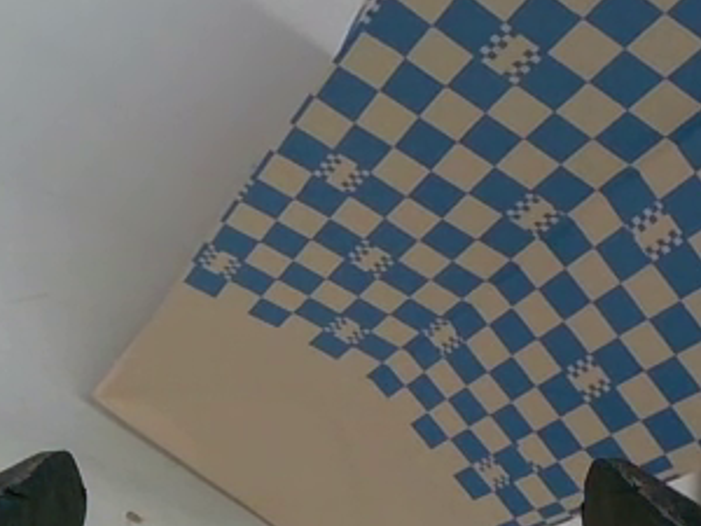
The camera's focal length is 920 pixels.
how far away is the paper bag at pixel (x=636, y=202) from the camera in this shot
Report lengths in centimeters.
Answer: ~21.2 centimeters
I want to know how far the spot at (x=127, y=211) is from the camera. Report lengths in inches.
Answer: ~17.6 inches
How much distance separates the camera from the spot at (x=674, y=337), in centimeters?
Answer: ~22.3 centimeters
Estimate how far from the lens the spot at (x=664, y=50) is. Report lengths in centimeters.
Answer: ~19.4 centimeters
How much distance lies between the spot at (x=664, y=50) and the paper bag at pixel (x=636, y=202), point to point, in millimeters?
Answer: ~35 millimeters
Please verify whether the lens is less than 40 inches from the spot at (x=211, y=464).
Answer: yes
